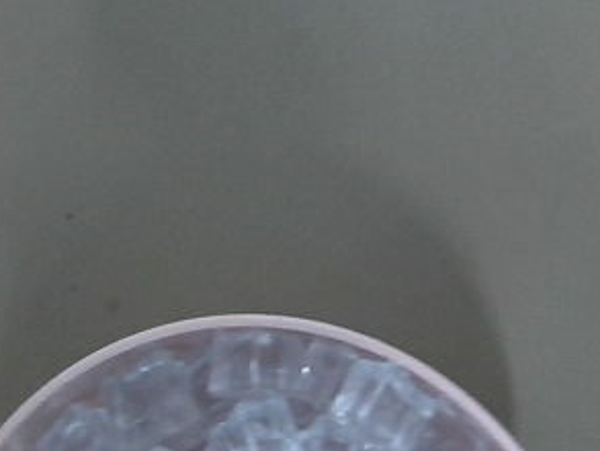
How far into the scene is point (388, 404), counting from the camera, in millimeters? 312 millimeters.
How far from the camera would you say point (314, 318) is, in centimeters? 37.2 centimeters.
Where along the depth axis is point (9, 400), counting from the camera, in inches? 15.3 inches.
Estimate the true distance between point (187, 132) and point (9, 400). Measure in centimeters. 12.9 centimeters.
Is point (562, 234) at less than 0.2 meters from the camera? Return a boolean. False
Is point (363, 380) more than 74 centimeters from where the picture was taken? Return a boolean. False
